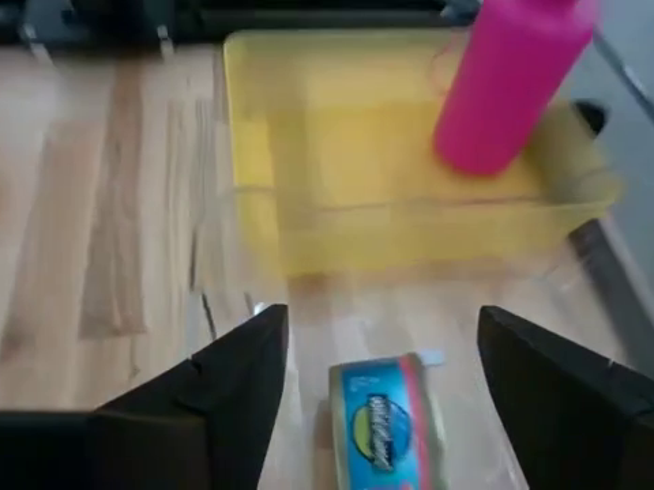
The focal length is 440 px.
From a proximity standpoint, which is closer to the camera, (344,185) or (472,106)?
(472,106)

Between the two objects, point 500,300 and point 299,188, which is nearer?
point 500,300

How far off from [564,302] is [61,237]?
35.8cm

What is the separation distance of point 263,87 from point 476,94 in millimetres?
175

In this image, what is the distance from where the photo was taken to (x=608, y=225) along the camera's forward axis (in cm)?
32.2

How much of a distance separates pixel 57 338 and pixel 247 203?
151 millimetres

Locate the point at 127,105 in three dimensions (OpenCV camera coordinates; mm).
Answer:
(-170, -119, 382)

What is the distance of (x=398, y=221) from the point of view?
0.884 feet

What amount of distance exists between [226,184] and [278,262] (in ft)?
0.297

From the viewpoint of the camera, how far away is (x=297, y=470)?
0.247 meters

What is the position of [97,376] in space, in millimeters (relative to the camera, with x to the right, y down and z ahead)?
(-136, 78, 265)

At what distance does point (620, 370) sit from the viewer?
0.069 metres

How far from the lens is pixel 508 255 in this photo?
1.080 ft

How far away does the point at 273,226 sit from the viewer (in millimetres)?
330

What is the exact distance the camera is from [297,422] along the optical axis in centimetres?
25.9

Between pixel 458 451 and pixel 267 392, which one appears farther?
pixel 458 451

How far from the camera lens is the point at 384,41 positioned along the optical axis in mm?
384
